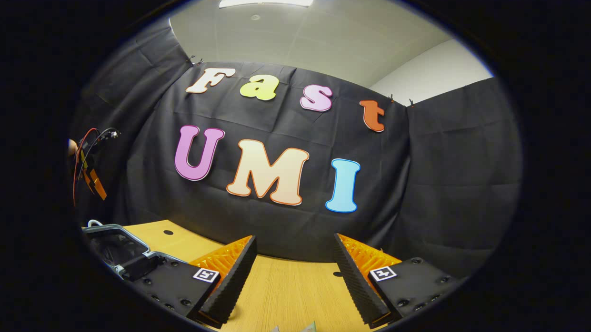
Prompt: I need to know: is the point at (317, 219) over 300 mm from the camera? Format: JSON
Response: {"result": true}

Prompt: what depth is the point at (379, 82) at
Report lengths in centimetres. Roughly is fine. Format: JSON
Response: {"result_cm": 195}

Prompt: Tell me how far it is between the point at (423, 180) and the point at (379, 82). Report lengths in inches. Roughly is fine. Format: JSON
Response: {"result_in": 89}

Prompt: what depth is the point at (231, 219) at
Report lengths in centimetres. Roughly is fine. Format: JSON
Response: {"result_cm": 63}

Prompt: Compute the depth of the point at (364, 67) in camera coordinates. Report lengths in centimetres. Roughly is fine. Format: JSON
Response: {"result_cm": 182}

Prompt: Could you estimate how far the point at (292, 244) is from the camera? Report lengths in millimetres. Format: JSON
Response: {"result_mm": 648}

